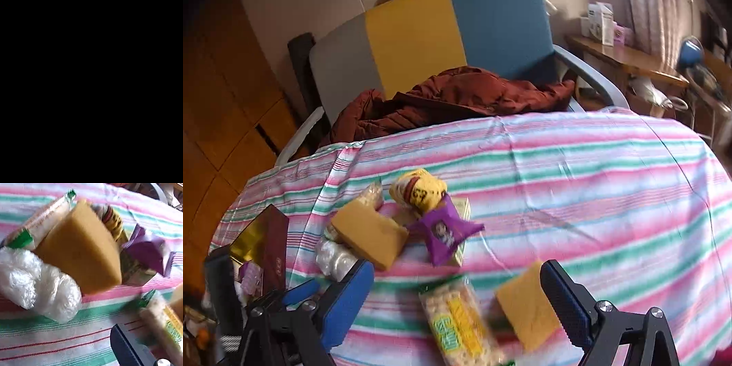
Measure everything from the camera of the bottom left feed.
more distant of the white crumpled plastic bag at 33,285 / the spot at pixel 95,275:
The spot at pixel 95,275.
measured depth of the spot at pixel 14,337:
5.1 inches.
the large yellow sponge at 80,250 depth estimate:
5.8 inches.
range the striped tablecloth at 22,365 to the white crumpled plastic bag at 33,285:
2.4 inches.
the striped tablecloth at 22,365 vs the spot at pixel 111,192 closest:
The striped tablecloth at 22,365.
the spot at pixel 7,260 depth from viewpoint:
4.9 inches.
